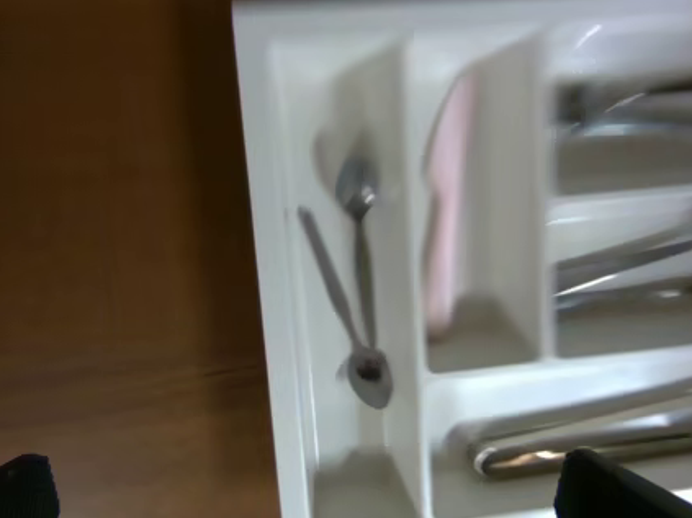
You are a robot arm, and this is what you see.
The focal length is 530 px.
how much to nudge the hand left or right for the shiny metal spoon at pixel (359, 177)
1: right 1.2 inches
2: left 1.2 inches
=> 1
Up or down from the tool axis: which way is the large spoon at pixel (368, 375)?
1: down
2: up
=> 1
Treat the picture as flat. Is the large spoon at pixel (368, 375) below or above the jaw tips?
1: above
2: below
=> 1
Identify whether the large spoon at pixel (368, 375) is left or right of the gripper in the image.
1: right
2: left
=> 1
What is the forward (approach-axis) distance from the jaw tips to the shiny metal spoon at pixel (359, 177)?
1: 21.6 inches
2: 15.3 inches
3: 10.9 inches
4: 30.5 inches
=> 3
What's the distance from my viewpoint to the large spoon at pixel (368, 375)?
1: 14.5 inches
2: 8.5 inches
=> 1
